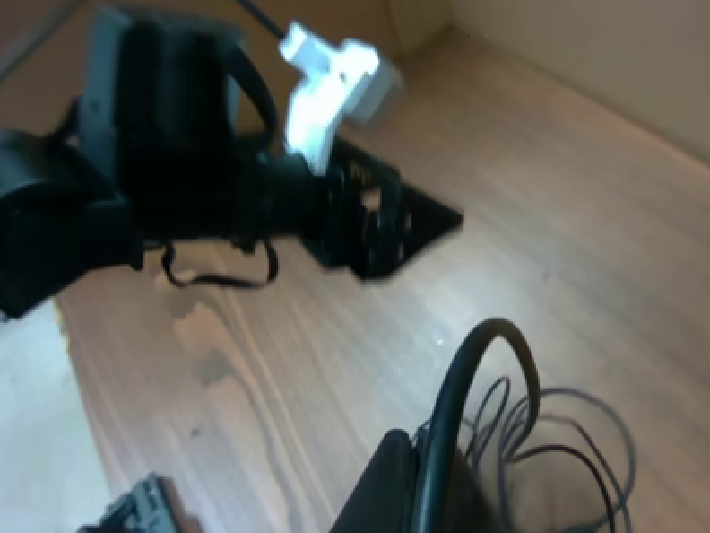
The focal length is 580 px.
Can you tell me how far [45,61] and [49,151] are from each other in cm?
55.2

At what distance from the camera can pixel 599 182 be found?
0.709 meters

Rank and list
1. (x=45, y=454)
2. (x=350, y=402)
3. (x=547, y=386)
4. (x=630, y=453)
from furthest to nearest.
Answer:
1. (x=45, y=454)
2. (x=350, y=402)
3. (x=547, y=386)
4. (x=630, y=453)

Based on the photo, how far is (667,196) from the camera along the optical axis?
2.178ft

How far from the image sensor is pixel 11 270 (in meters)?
0.276

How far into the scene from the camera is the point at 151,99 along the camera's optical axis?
11.20 inches

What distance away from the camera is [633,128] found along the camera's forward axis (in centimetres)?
73.8

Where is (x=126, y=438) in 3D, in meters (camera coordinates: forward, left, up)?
(0.732, 0.268, -0.204)

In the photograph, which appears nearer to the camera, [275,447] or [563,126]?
[275,447]

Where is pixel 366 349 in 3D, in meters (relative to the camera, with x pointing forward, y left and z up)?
(0.688, -0.016, -0.096)

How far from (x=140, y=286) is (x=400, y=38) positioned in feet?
1.867

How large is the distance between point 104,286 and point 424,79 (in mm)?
582

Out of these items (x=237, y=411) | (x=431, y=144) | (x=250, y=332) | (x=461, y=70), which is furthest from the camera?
(x=461, y=70)

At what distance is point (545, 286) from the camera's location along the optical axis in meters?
0.654

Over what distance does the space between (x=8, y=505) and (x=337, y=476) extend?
1481 millimetres

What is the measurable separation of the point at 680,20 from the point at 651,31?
0.147 feet

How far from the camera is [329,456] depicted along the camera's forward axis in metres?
0.631

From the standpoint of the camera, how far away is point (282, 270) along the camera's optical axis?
0.800 m

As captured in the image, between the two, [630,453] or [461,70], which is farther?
[461,70]

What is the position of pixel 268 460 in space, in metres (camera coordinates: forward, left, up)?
(0.652, 0.092, -0.209)

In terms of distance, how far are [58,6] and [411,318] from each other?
1.767 feet

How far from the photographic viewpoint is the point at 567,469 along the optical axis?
54.0 centimetres

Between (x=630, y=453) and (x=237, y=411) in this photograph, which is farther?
(x=237, y=411)
